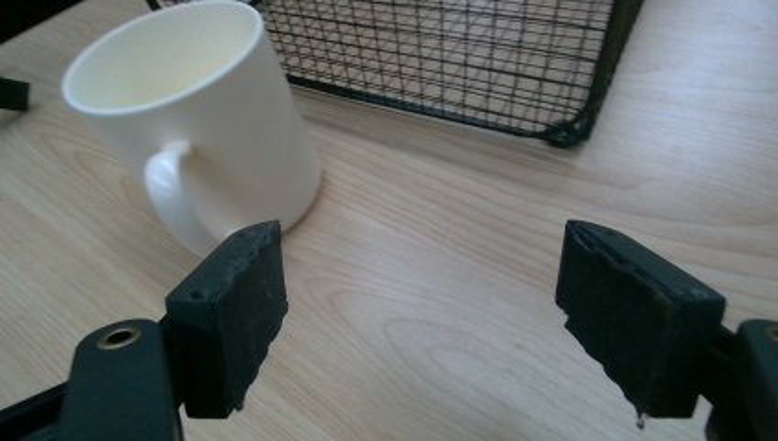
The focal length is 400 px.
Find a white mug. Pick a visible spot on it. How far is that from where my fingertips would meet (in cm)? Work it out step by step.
Where the fingertips would meet: pixel (419, 243), depth ≈ 11.2 cm
White mug: pixel (204, 124), depth ≈ 14.3 cm
Forward = object depth - fingertip depth = 14.3 - 11.2 = 3.1 cm
Right of the fingertips ≈ -7.5 cm
Down from the fingertips ≈ -4.1 cm
Total distance = √(forward² + right² + down²) = √(3.1² + (-7.5)² + (-4.1)²) = 9.1 cm
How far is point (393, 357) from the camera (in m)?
0.162
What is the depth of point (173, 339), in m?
0.065
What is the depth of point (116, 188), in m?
0.251
